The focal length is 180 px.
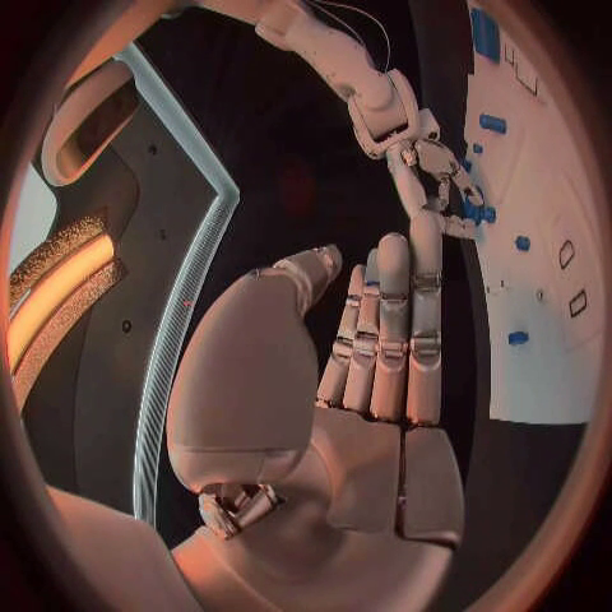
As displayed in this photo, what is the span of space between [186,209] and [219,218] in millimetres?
300

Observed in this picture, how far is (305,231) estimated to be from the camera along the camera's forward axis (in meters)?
0.959

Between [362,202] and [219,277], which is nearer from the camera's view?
[362,202]

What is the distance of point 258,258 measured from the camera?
41.71 inches

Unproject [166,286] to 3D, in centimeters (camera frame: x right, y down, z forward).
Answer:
(-105.4, -11.4, 100.1)

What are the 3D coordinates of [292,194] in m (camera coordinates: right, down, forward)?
(-0.124, -0.627, 1.118)

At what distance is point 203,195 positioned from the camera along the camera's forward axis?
1.167m

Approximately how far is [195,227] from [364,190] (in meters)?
1.254

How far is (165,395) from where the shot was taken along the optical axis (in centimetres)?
94.5

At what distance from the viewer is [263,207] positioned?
122.3 centimetres

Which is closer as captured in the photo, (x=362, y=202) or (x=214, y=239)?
(x=362, y=202)

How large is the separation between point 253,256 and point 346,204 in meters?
0.638

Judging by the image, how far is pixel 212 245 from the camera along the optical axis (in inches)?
50.01

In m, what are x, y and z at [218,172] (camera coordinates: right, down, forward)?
(-0.811, -0.943, 1.233)

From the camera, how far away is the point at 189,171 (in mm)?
1027

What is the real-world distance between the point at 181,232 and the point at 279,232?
31.44 inches

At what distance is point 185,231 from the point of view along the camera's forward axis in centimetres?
108.6

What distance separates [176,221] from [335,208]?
3.815 ft

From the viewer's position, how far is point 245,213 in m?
1.311

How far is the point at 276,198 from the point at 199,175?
70.5 centimetres
